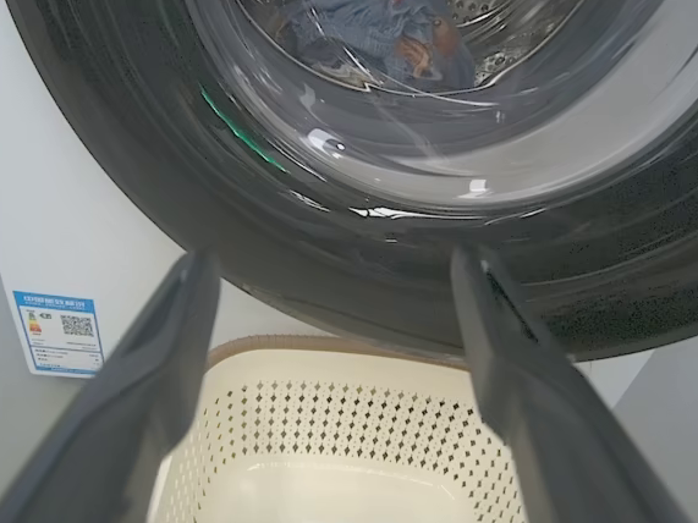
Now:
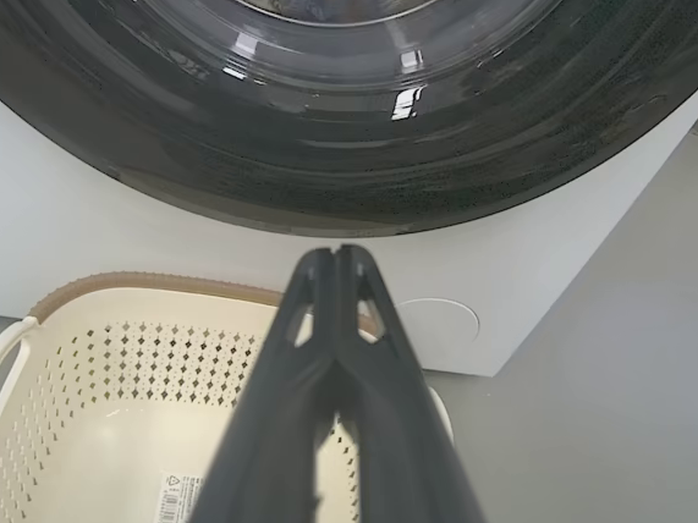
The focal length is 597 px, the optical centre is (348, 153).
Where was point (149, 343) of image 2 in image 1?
[280, 400]
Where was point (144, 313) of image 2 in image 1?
[278, 372]
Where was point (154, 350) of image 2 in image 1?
[285, 406]
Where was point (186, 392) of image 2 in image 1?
[315, 444]
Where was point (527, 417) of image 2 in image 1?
[650, 451]
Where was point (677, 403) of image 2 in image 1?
out of view
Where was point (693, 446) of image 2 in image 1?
out of view
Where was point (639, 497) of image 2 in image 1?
out of view
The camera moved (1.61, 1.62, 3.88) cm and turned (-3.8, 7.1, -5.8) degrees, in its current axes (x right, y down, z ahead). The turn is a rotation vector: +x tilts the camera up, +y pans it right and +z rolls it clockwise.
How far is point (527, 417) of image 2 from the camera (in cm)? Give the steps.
Same point in image 1: (650, 451)
Lens distortion: small
Without the rotation = (650, 451) rotated by (3.8, -7.1, 5.8) degrees = (528, 413)
Shift in y = 413 − 417 = -4 px, too small to triangulate
Estimated depth ≈ 56.8 cm
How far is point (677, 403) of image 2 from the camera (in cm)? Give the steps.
Same point in image 1: out of view, so can't triangulate
Estimated depth ≈ 63.6 cm
